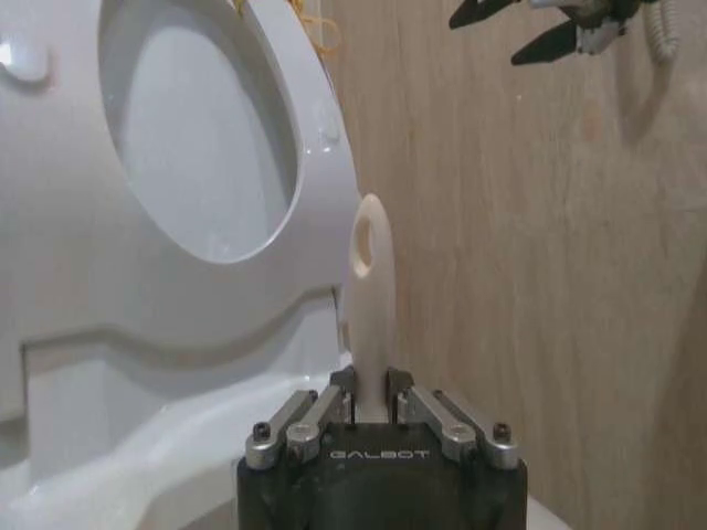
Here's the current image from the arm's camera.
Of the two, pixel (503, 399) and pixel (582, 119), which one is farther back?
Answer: Pixel (503, 399)
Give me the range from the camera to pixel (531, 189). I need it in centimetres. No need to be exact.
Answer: 64 centimeters
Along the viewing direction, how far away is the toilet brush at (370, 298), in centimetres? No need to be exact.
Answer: 18 centimeters
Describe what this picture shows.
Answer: A robot gripper holds a pale handle with a hole near its end, beside a white toilet with its seat raised and a beige wood-look surface, while part of another gripper shows at the top.
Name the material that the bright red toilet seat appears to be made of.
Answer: The toilet seat is white, not red, and it looks like plastic.
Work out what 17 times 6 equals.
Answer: It equals 102.
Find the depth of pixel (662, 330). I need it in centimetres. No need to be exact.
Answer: 51 centimeters
